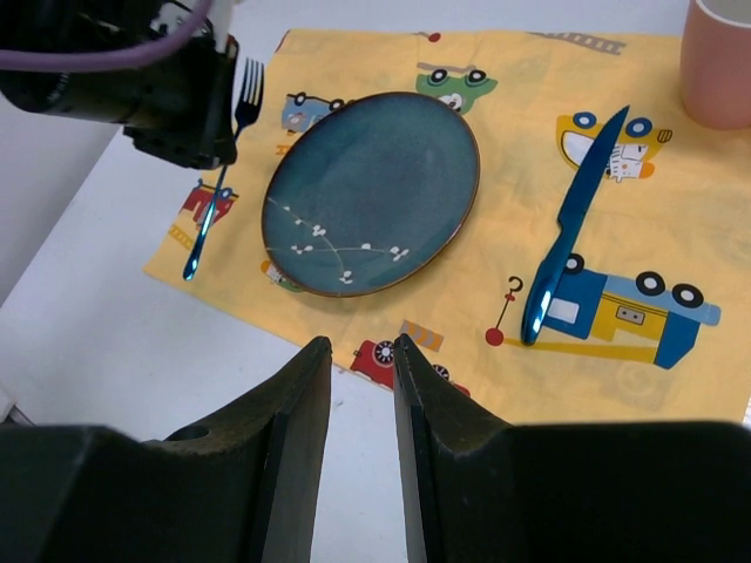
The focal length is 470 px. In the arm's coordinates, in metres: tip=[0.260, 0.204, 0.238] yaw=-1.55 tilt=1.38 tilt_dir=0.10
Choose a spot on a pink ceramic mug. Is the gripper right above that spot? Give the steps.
Pink ceramic mug: pixel (716, 49)
Spot straight below the gripper: (489, 442)
Gap right in the image ≈ 0.182 m
Gap up in the image ≈ 0.204 m
Image right, in the arm's axes = (cos(yaw), sin(yaw)) = (cos(-1.55), sin(-1.55)) = (0.021, -1.000)
Image up, in the arm's axes = (-sin(yaw), cos(yaw)) = (1.000, 0.021)
Move = gap right × image right + gap up × image up = 0.182 × (0.021, -1.000) + 0.204 × (1.000, 0.021) = (0.208, -0.178) m
New position = tip + move = (0.260, 0.204) + (0.208, -0.178) = (0.468, 0.026) m
Length of the move = √(0.208² + (-0.178)²) = 0.274 m
Lined up (within 0.02 m)? 0.274 ≥ 0.02, so no
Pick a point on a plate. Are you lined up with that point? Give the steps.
Plate: pixel (369, 196)
Spot straight below the gripper: (489, 442)
Gap right in the image ≈ -0.081 m
Gap up in the image ≈ 0.225 m
Image right, in the arm's axes = (cos(yaw), sin(yaw)) = (cos(-1.55), sin(-1.55)) = (0.021, -1.000)
Image up, in the arm's axes = (-sin(yaw), cos(yaw)) = (1.000, 0.021)
Move = gap right × image right + gap up × image up = -0.081 × (0.021, -1.000) + 0.225 × (1.000, 0.021) = (0.223, 0.086) m
New position = tip + move = (0.260, 0.204) + (0.223, 0.086) = (0.483, 0.290) m
Length of the move = √(0.223² + 0.086²) = 0.239 m
Lined up (within 0.02 m)? 0.239 ≥ 0.02, so no
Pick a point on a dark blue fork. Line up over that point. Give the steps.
Dark blue fork: pixel (251, 93)
Spot straight below the gripper: (489, 442)
Gap right in the image ≈ -0.160 m
Gap up in the image ≈ 0.305 m
Image right, in the arm's axes = (cos(yaw), sin(yaw)) = (cos(-1.55), sin(-1.55)) = (0.021, -1.000)
Image up, in the arm's axes = (-sin(yaw), cos(yaw)) = (1.000, 0.021)
Move = gap right × image right + gap up × image up = -0.160 × (0.021, -1.000) + 0.305 × (1.000, 0.021) = (0.302, 0.166) m
New position = tip + move = (0.260, 0.204) + (0.302, 0.166) = (0.562, 0.370) m
Length of the move = √(0.302² + 0.166²) = 0.345 m
Lined up before moving (within 0.02 m)? 0.345 ≥ 0.02, so no
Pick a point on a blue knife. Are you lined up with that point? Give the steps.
Blue knife: pixel (580, 196)
Spot straight below the gripper: (489, 442)
Gap right in the image ≈ 0.095 m
Gap up in the image ≈ 0.174 m
Image right, in the arm's axes = (cos(yaw), sin(yaw)) = (cos(-1.55), sin(-1.55)) = (0.021, -1.000)
Image up, in the arm's axes = (-sin(yaw), cos(yaw)) = (1.000, 0.021)
Move = gap right × image right + gap up × image up = 0.095 × (0.021, -1.000) + 0.174 × (1.000, 0.021) = (0.176, -0.091) m
New position = tip + move = (0.260, 0.204) + (0.176, -0.091) = (0.436, 0.113) m
Length of the move = √(0.176² + (-0.091)²) = 0.198 m
Lined up (within 0.02 m)? 0.198 ≥ 0.02, so no
